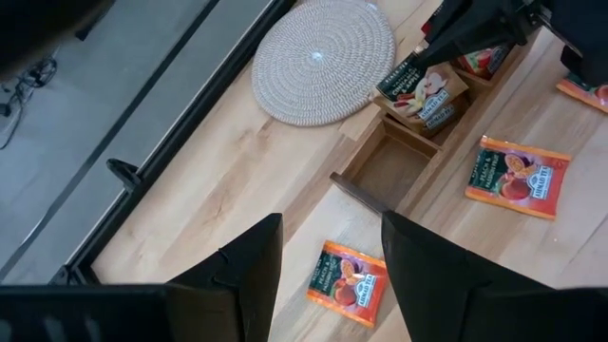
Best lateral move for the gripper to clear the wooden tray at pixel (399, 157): left.
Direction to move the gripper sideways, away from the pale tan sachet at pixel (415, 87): left.
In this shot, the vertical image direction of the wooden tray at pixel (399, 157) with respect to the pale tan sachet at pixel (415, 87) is down.
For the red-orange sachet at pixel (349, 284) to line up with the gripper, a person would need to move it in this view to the left.
